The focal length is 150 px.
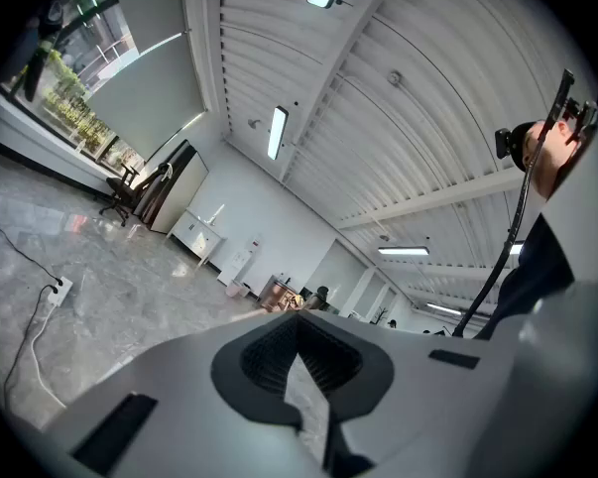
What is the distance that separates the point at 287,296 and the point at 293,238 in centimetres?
147.2

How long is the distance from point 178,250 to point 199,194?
153.9 centimetres

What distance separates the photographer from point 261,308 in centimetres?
301.3

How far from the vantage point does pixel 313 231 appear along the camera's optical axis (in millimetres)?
4081

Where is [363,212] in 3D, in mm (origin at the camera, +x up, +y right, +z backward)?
(580, 1422, -3143)

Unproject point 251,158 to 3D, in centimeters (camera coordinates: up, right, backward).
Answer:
(213.0, -124.3, -355.9)

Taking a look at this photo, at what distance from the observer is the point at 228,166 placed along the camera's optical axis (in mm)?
3546

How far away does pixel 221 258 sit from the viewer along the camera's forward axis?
11.059 ft

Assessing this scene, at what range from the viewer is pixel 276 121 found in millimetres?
1807

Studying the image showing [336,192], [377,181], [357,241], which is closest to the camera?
[377,181]

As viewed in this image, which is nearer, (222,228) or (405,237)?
(405,237)

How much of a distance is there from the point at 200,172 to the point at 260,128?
1.744 meters

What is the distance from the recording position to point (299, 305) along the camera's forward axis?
2.651m

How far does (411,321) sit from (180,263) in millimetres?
7163

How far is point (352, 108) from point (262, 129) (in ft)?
6.577

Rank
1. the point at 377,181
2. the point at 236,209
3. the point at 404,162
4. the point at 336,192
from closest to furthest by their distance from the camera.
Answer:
the point at 404,162
the point at 377,181
the point at 336,192
the point at 236,209

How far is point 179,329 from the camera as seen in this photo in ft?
3.404

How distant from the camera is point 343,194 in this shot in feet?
9.995

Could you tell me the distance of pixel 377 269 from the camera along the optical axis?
4.659 metres

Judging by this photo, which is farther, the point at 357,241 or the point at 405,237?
the point at 357,241

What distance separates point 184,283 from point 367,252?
14.775ft

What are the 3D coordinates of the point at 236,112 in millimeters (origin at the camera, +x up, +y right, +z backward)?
(2759, -1346, -2541)

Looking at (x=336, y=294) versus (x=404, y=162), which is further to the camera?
(x=336, y=294)
